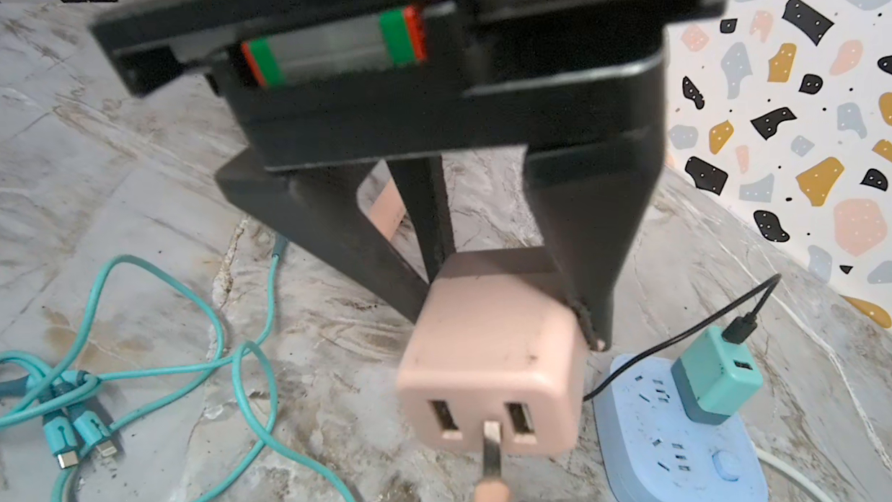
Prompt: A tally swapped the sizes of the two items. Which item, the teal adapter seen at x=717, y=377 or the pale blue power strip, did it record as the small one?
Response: The pale blue power strip

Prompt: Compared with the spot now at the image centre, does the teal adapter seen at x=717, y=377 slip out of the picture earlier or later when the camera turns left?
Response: Earlier

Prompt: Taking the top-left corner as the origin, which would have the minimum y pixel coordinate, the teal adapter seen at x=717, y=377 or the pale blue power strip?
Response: The teal adapter

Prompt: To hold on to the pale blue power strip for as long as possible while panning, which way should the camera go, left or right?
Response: Right

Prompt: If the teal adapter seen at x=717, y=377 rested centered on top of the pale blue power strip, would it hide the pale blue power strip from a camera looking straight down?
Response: No

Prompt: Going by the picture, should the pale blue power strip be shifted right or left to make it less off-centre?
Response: Left

